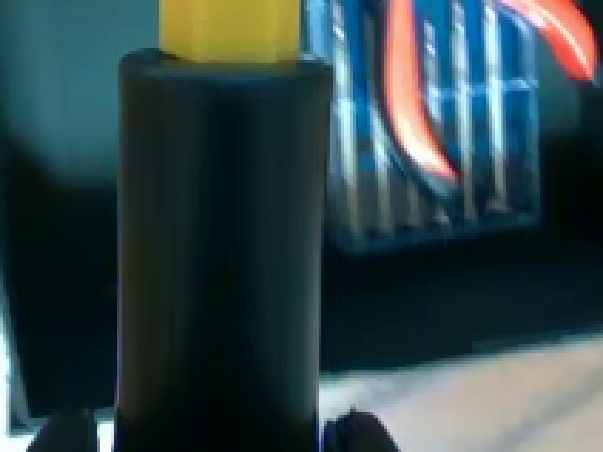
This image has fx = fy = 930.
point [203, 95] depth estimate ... 0.071 m
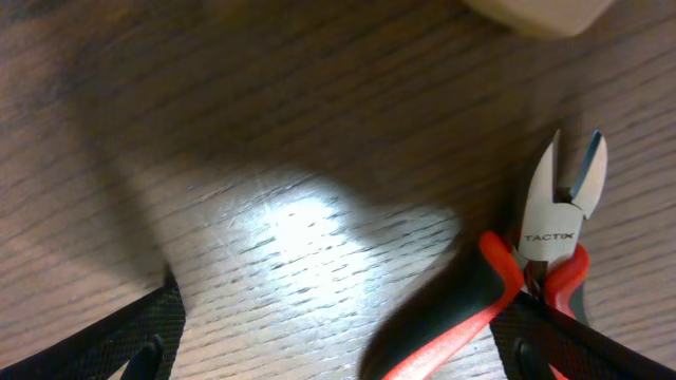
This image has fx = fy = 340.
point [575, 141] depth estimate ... 0.071 m
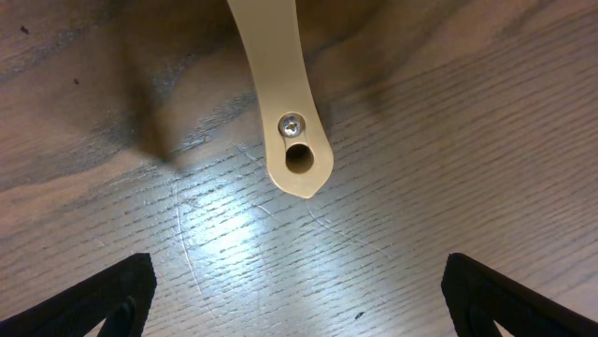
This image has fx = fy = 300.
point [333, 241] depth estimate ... 0.146 m
